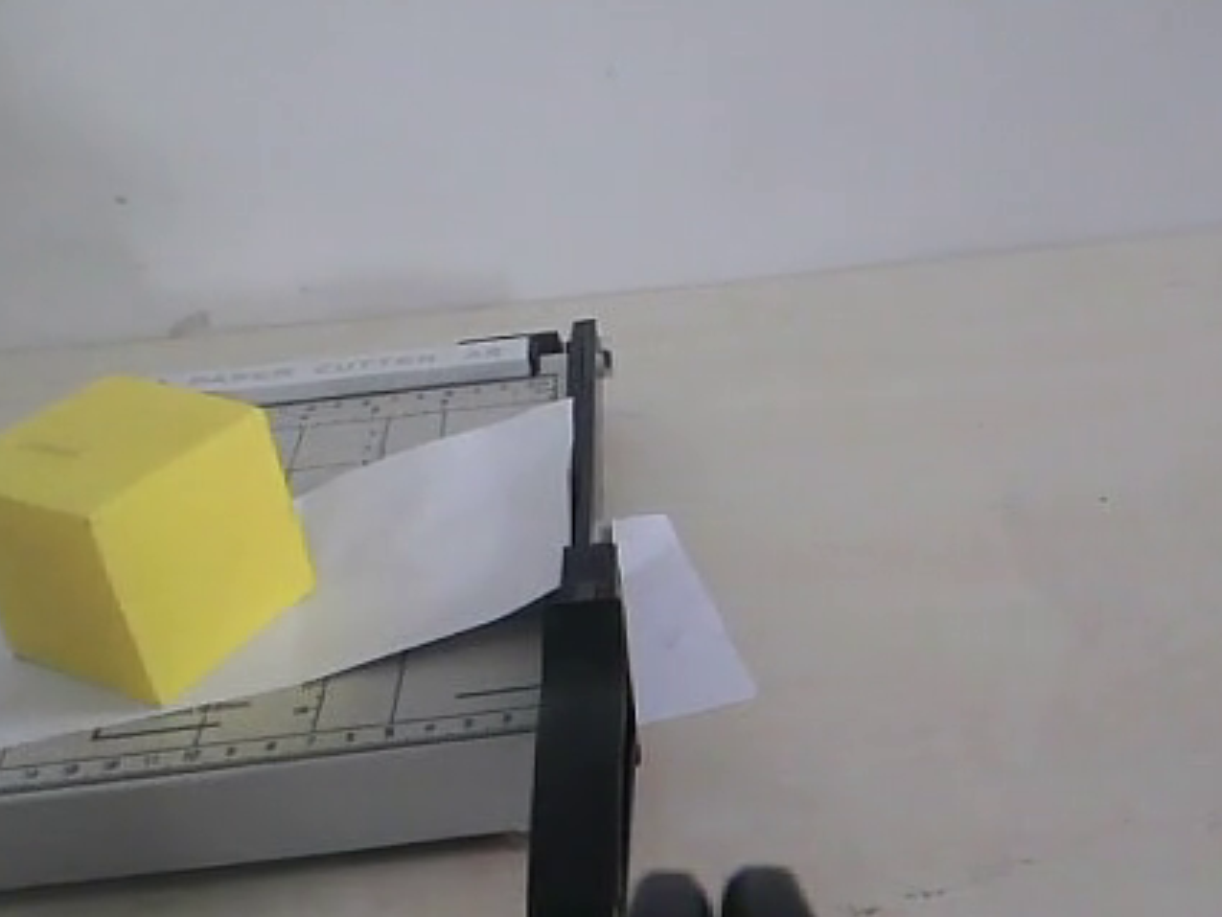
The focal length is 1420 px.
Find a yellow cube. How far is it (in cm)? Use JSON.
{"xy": [127, 521], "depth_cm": 35.9}
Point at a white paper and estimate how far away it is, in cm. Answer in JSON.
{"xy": [432, 538], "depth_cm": 43.5}
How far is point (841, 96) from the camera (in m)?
0.627
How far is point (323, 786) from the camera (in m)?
0.364
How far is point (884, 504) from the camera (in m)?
0.503
